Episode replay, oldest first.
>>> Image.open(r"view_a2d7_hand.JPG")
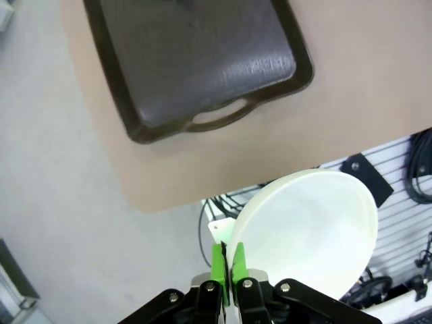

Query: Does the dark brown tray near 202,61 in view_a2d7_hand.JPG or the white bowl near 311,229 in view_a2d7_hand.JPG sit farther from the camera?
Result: The dark brown tray
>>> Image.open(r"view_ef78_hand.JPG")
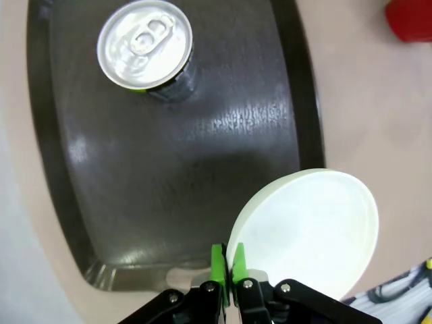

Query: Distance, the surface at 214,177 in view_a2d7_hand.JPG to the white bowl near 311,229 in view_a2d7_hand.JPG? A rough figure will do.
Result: Around 23 cm
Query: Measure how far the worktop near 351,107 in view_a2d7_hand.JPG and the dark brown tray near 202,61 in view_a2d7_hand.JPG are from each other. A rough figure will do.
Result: Around 24 cm
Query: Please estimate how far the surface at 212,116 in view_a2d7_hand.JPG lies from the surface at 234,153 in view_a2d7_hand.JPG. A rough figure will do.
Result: Around 7 cm
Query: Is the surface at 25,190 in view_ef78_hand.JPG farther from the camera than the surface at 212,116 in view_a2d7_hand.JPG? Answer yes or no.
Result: No
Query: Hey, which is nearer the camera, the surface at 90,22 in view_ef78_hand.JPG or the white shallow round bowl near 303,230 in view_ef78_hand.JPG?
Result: The white shallow round bowl near 303,230 in view_ef78_hand.JPG
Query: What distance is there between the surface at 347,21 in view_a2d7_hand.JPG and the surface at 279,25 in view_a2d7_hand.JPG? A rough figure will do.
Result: Around 12 cm
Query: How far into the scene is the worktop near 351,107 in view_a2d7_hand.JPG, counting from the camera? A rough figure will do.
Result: Around 33 cm
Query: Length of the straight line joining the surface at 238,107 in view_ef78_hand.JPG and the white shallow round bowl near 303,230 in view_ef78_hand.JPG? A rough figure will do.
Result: Around 13 cm
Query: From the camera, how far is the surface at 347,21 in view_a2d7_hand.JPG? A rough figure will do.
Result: Around 29 cm
